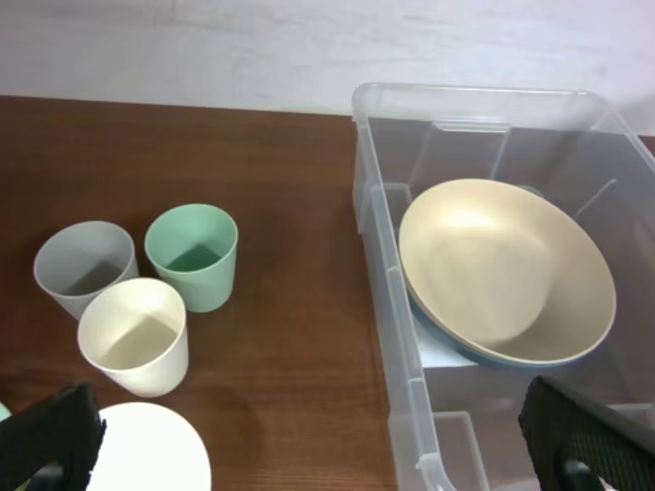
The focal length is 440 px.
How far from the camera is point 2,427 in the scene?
0.070 meters

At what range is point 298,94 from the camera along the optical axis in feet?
2.024

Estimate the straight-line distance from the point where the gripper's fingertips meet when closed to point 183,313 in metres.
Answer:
0.256

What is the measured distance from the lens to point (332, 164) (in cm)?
57.4

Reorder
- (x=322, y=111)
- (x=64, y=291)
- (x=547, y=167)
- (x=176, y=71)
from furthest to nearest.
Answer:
(x=322, y=111) → (x=176, y=71) → (x=547, y=167) → (x=64, y=291)

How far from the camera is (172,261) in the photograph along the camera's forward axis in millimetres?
414

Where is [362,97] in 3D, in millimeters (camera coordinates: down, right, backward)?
(-147, 34, -441)

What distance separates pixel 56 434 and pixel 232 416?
1.013 ft

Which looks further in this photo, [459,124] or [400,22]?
[400,22]

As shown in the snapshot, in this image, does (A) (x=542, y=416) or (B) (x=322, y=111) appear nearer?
(A) (x=542, y=416)

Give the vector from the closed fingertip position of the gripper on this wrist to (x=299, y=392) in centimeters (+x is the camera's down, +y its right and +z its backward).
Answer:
(9.3, -2.1, -28.9)

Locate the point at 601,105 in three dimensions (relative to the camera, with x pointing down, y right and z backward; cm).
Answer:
(-14.8, 28.9, -47.2)

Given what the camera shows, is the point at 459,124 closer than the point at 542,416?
No

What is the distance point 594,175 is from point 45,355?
0.573m

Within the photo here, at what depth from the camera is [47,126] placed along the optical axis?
57.1 cm

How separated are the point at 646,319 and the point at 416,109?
30.0cm

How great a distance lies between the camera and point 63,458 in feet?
0.264

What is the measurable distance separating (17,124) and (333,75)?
1.390 feet

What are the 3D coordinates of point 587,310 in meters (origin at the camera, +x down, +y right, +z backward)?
(0.061, 0.246, -0.423)

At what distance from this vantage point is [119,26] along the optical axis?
1.768ft

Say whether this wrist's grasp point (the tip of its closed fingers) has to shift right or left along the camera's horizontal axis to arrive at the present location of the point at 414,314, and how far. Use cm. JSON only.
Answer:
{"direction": "right", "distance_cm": 8.6}

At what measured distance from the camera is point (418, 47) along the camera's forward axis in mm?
572

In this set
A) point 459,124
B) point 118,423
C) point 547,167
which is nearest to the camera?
point 118,423

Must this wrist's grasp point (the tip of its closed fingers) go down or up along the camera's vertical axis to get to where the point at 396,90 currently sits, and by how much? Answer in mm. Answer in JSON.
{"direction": "up", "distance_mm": 192}

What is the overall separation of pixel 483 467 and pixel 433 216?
24.7 centimetres

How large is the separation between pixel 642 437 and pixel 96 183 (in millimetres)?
562

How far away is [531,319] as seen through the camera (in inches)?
17.58
